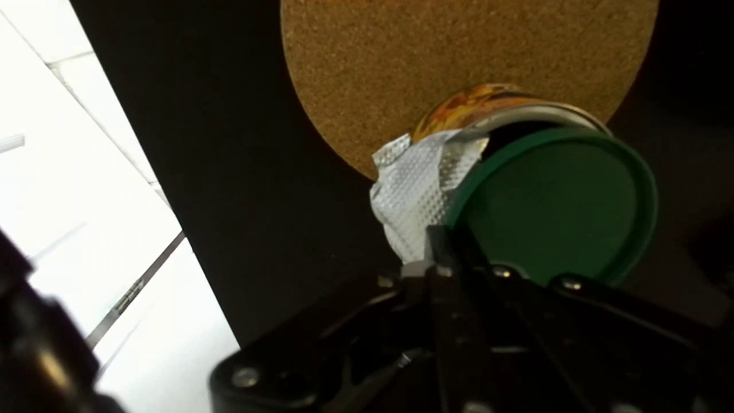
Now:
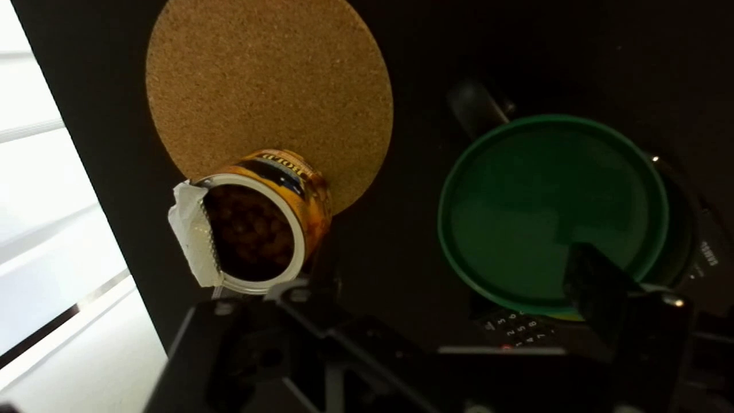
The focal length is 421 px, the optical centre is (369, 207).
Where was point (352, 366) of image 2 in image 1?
on the gripper
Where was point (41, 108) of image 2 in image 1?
out of view
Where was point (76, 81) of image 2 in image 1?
[149, 24]
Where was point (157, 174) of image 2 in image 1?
[282, 156]
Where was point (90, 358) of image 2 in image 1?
out of view
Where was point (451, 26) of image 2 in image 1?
out of view
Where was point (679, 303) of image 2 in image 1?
on the gripper
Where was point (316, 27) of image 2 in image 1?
out of view
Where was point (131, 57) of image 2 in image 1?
out of view
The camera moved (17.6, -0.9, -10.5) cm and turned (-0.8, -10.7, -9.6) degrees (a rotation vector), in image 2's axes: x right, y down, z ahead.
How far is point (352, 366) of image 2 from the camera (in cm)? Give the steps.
In image 1: it moves with the camera, so can't triangulate
Estimated depth ≈ 8.9 cm
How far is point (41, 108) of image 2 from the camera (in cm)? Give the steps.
In image 1: out of view, so can't triangulate
Estimated depth ≈ 83.6 cm
